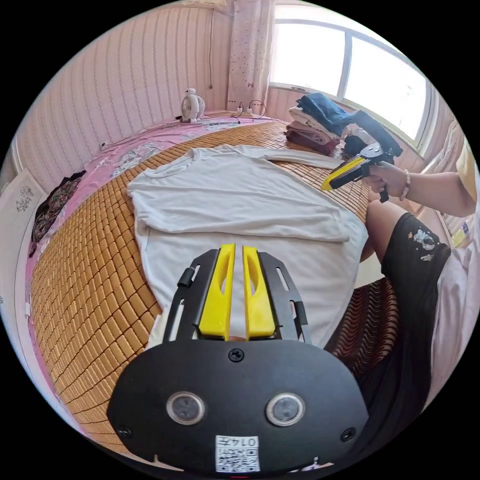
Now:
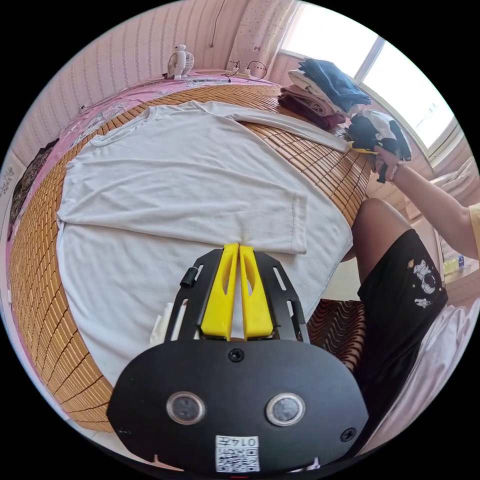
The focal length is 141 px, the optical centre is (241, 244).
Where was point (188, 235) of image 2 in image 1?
[268, 237]
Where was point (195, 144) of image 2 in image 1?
[246, 179]
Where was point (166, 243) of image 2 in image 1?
[254, 243]
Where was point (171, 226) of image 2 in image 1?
[254, 232]
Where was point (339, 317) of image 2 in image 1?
[372, 295]
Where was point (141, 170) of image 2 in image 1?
[212, 197]
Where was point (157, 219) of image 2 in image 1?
[242, 228]
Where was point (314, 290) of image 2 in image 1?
[352, 264]
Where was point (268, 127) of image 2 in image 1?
[290, 162]
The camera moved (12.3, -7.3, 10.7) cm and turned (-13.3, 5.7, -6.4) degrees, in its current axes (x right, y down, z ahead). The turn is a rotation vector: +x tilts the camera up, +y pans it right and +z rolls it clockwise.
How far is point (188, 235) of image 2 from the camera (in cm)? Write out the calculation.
Same point in image 1: (268, 237)
Lens distortion: small
With the camera's turn undone = (268, 237) rotated by (13.3, -5.7, 6.4) degrees = (257, 206)
Parallax in x = 257 - 188 = 69 px
Pixels from centre = 257 - 241 = 16 px
Depth = (focal length * move right - pixels from centre * move ahead) / parallax = (141 * 12.3 - 16 * 10.7) / 69 = (1734.3 - 171.2) / 69 = 1563.1 / 69 = 22.7 cm
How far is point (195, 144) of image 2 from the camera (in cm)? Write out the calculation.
Same point in image 1: (246, 179)
Lens distortion: too large to triangulate
Estimated depth: about 29.3 cm
